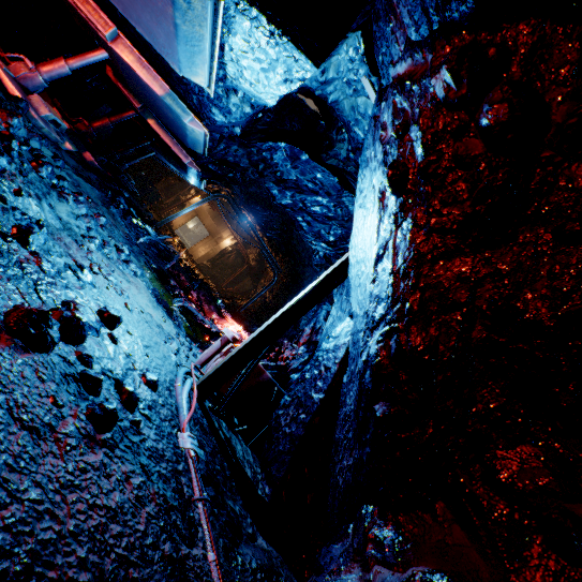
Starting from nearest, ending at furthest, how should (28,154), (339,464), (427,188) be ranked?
(427,188) → (339,464) → (28,154)

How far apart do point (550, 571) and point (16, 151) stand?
460cm

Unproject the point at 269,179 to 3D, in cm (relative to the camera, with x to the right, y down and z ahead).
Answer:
(-51, -260, 793)

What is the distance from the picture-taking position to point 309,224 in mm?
8208

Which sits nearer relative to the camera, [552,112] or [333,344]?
[552,112]

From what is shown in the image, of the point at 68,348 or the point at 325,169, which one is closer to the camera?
the point at 68,348

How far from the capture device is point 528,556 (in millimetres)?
1522

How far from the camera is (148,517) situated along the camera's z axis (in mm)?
1786

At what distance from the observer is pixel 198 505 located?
234cm

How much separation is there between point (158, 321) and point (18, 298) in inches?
103

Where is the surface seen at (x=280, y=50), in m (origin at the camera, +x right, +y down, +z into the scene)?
(-0.10, -2.15, 3.02)

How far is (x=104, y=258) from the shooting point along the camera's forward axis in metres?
4.18

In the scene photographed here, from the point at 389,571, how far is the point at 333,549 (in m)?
0.58

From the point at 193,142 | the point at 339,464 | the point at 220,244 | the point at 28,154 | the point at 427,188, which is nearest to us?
the point at 427,188

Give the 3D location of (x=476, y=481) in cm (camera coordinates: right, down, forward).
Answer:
(90, 93, 174)

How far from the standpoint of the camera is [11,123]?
3.57m

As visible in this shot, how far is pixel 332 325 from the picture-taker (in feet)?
20.7

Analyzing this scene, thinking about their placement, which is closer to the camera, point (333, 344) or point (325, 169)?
point (333, 344)

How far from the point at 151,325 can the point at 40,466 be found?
2.79m

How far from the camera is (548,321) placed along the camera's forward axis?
1.59 m

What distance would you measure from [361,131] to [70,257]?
14.6 ft

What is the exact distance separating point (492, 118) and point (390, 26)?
1563mm

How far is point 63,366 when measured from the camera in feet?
6.24
